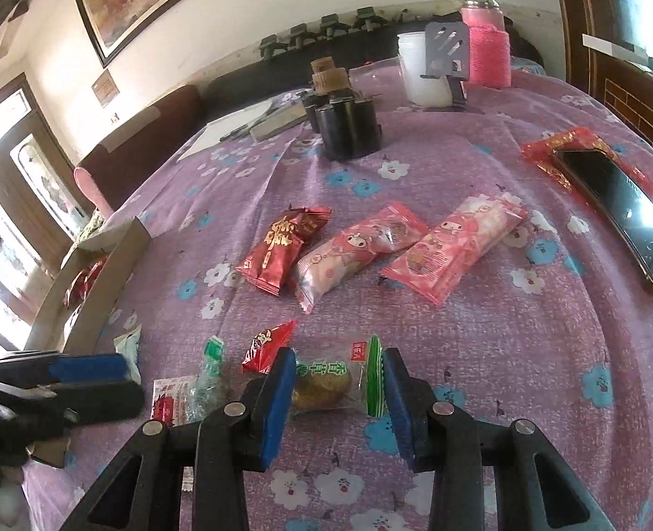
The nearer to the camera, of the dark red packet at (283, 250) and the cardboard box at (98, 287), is the dark red packet.
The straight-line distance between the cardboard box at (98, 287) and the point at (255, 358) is 220 millimetres.
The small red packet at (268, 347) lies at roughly 135 millimetres from the camera.
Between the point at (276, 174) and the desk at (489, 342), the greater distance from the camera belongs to the point at (276, 174).
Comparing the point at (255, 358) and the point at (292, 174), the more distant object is the point at (292, 174).
